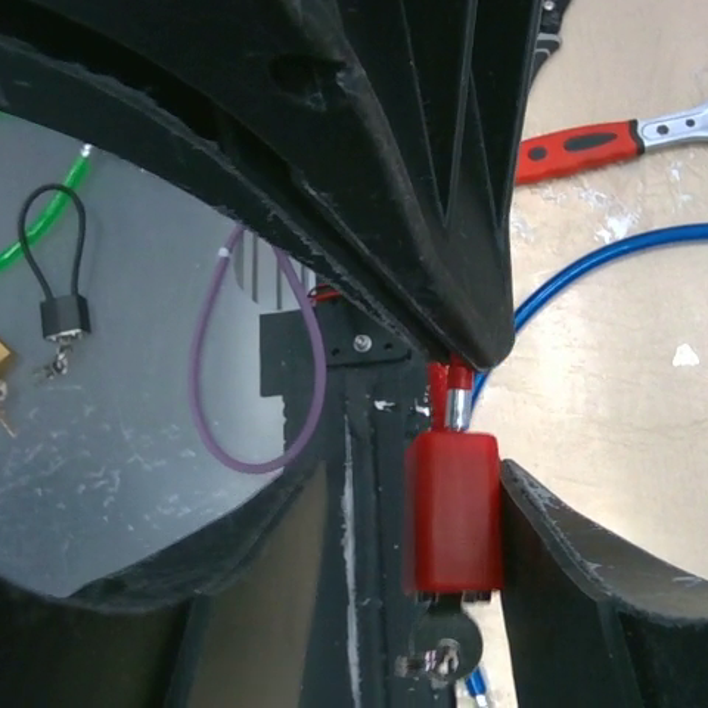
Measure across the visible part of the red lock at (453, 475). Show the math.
Physical size ≈ 4.5 cm
Edges: (452, 360), (456, 593)
Apparent size = √((456 - 452)² + (593 - 360)²) = 233 px
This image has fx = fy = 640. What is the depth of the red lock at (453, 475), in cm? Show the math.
Depth = focal length · physical size / apparent size = 640 · 4.5 / 233 = 12.4 cm
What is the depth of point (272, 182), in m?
0.092
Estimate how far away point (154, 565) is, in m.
0.078
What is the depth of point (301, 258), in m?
0.107
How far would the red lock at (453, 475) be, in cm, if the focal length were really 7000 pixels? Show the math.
Depth = focal length · physical size / apparent size = 7000 · 4.5 / 233 = 135.2 cm
